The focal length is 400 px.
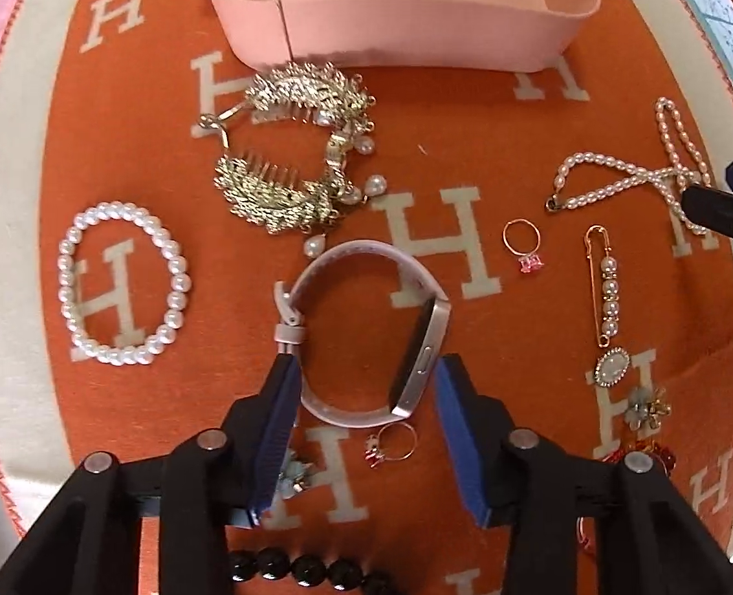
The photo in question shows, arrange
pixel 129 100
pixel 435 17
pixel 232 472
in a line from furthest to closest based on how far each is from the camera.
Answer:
pixel 129 100 → pixel 435 17 → pixel 232 472

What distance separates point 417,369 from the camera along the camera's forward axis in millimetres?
157

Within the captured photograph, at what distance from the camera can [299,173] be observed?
0.580 feet

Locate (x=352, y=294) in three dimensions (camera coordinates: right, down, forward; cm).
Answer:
(-0.6, -0.1, 17.6)

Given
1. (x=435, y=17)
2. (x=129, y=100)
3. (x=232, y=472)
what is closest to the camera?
(x=232, y=472)

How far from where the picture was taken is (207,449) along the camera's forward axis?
3.03 inches

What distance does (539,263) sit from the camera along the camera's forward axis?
17.9 centimetres

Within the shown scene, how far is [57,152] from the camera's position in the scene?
173 millimetres

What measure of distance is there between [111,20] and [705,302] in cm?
42.7

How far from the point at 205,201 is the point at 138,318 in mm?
66

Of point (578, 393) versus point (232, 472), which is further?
point (578, 393)

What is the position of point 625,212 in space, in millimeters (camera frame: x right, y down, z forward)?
(142, -43, 183)

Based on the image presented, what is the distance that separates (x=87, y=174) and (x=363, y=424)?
0.19 meters

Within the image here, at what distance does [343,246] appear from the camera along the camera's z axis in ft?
0.56

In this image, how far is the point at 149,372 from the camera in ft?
0.56

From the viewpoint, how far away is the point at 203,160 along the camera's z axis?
176 millimetres

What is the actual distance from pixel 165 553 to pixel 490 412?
78 millimetres

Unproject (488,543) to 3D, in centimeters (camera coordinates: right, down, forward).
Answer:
(6.2, 12.9, 17.2)

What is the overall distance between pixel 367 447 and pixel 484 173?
0.456ft

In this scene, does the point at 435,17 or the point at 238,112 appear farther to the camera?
the point at 238,112

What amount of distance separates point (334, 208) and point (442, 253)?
53 mm

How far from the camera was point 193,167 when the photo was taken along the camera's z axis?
0.17 m
